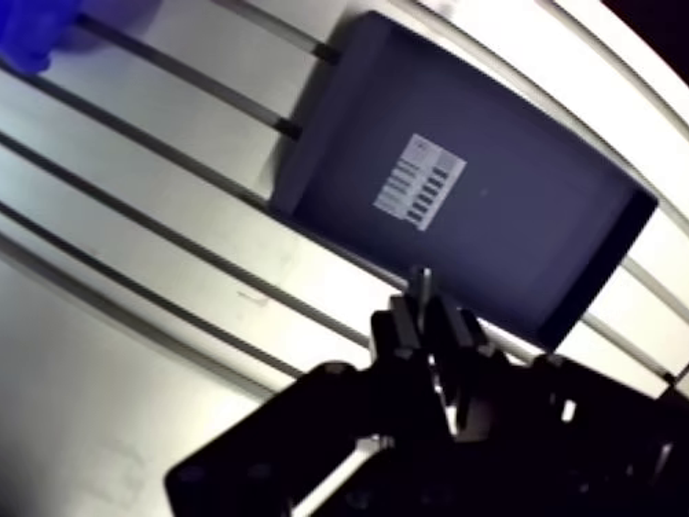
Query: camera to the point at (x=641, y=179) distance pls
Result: It's about 31.5 cm away.
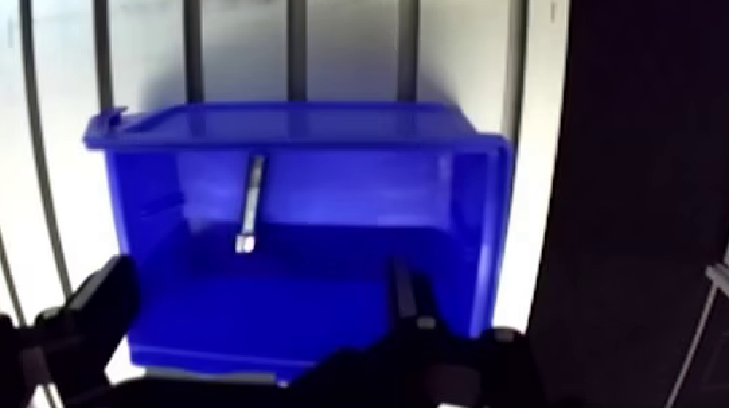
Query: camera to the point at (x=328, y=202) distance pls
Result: It's about 24.8 cm away.
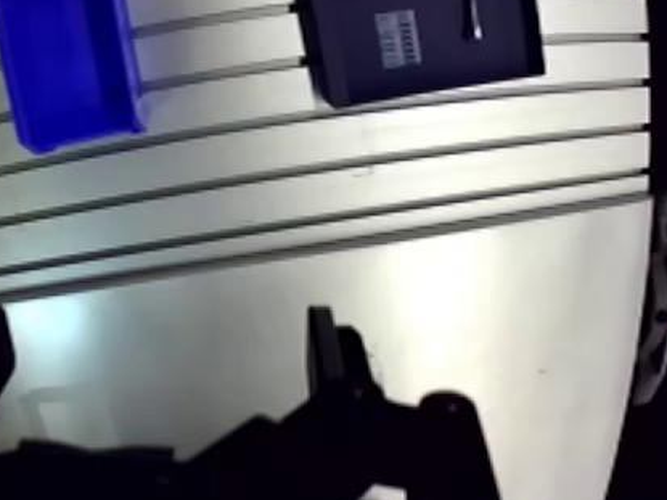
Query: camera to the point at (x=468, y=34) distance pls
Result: It's about 53.6 cm away.
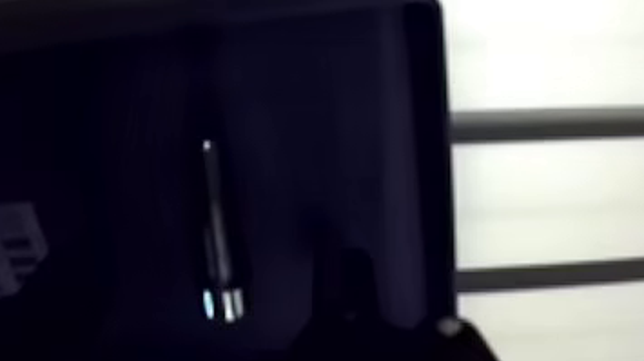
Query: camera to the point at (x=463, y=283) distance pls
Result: It's about 20.8 cm away.
